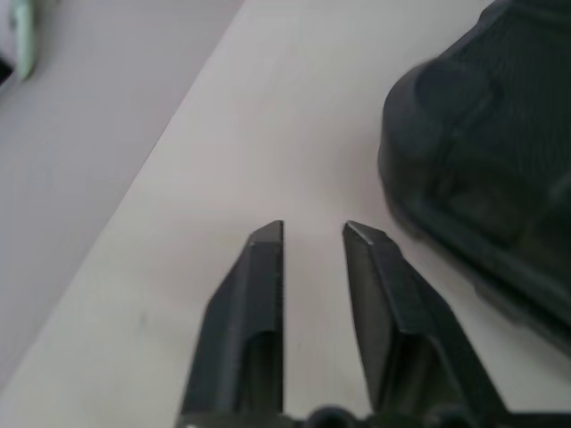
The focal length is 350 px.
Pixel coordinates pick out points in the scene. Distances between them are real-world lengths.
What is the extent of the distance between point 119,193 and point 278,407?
0.18 metres

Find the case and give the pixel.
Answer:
(486,178)

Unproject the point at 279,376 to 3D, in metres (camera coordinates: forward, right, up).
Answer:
(0.065, -0.001, -0.030)

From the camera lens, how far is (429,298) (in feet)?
0.21

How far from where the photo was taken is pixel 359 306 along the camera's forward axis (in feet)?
0.26

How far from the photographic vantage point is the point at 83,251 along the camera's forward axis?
0.652ft

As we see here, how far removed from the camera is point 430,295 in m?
0.07

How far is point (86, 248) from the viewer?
0.20 meters

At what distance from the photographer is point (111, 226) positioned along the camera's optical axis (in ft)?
0.66

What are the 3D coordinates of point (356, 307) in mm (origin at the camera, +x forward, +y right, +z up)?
(81, 16, -21)

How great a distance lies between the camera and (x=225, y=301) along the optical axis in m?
0.07

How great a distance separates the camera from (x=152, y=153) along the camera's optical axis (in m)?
0.22
